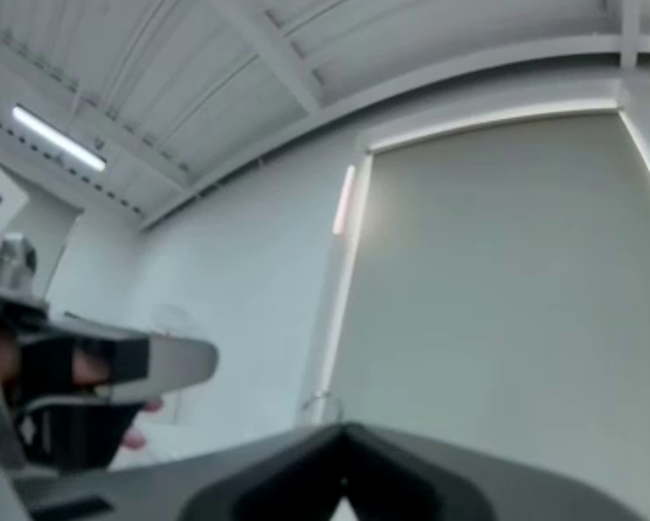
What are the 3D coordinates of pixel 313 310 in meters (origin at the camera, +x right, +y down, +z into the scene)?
(-0.051, 0.217, 1.143)

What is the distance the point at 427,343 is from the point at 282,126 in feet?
6.242

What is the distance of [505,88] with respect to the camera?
3.727 ft

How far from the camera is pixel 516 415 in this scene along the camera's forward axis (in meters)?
0.651

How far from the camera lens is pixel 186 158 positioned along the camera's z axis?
2540 mm

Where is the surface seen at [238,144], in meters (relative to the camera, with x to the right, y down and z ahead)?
(-0.775, -1.045, 2.279)

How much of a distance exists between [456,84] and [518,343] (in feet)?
4.907

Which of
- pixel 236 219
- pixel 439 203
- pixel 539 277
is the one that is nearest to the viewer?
pixel 539 277

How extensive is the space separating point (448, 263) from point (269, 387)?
959 millimetres

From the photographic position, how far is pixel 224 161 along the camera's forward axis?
2.367m

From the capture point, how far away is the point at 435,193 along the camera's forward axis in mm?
1282

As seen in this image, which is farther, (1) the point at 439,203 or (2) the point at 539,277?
(1) the point at 439,203

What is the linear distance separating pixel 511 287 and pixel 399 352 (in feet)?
1.695

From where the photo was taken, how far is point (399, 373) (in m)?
0.960

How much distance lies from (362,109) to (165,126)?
1.799 m

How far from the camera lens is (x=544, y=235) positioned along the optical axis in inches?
34.48

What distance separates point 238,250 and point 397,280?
3.629 ft

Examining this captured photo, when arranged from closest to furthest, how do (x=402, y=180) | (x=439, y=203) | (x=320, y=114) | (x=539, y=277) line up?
(x=539, y=277), (x=439, y=203), (x=402, y=180), (x=320, y=114)

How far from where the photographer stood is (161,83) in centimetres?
181.6

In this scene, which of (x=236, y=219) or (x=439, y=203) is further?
(x=236, y=219)

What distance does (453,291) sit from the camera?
99.7 centimetres

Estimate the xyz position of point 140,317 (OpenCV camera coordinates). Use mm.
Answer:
(-1931, 536, 2441)

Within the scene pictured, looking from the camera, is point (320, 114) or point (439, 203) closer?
point (439, 203)
